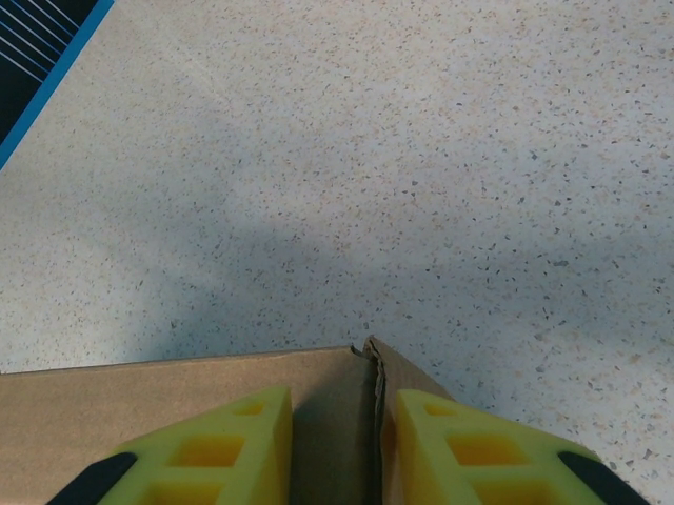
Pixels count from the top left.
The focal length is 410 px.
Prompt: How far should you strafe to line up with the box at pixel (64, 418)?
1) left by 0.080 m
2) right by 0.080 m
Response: 1

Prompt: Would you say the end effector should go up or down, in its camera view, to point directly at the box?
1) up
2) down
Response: 2

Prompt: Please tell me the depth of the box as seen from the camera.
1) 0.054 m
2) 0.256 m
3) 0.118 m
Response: 3

